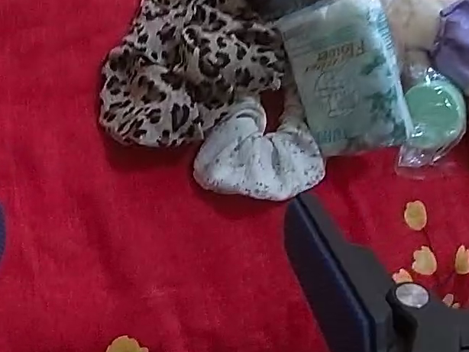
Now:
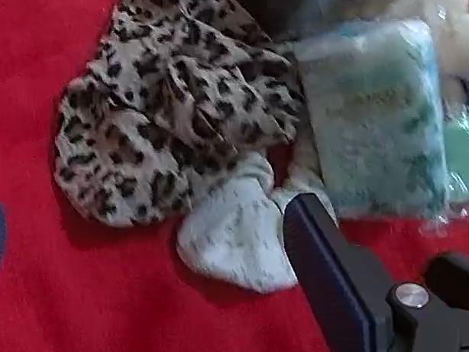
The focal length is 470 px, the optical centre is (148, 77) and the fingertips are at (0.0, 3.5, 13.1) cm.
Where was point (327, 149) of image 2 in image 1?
[308, 98]
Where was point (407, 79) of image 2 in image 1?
[361, 35]
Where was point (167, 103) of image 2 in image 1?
[182, 58]
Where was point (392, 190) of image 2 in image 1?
[360, 124]
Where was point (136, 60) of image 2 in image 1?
[158, 31]
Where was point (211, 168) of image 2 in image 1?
[216, 104]
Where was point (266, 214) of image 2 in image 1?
[261, 144]
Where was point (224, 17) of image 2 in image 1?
[223, 2]
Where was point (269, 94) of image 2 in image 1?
[259, 55]
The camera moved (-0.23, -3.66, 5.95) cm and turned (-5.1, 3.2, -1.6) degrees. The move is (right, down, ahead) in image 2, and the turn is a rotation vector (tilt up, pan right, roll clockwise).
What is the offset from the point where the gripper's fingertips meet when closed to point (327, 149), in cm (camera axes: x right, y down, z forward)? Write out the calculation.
Same point in image 1: (308, 98)
Lens distortion: significant, but it mostly cancels in the depth
With the camera's turn undone = (308, 98) rotated by (5.1, -3.2, 1.6) degrees = (279, 60)
Disparity in y = 60 - 149 = -89 px
Pixels from centre = 60 - 77 = -17 px
Depth = (focal length * move down - pixels from centre * move ahead) / disparity = (470 * (-3.66) - (-17) * 5.95) / (-89) = (-1720.2 - (-101.15)) / (-89) = -1619.05 / (-89) = 18.2 cm
Right of the camera: about 7.3 cm
Down from the camera: about 2.9 cm
From the fingertips = (right, down, depth) - fingertips = (7.3, 2.9, 18.2) - (0.0, 3.5, 13.1) = (7.3, -0.6, 5.1) cm
Between the fingers? no
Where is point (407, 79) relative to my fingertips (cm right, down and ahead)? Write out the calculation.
Same point in image 1: (361, 35)
Lens distortion: significant, but it mostly cancels in the depth
With the camera's turn undone = (361, 35) rotated by (5.1, -3.2, 1.6) degrees = (334, -1)
Disparity in y = -1 - 79 = -80 px
Pixels from centre = -1 - 77 = -78 px
Depth = (focal length * move down - pixels from centre * move ahead) / disparity = (470 * (-3.66) - (-78) * 5.95) / (-80) = (-1720.2 - (-464.1)) / (-80) = -1256.1 / (-80) = 15.7 cm
Right of the camera: about 9.7 cm
Down from the camera: about 0.1 cm
From the fingertips = (right, down, depth) - fingertips = (9.7, 0.1, 15.7) - (0.0, 3.5, 13.1) = (9.7, -3.4, 2.6) cm
Between the fingers? no
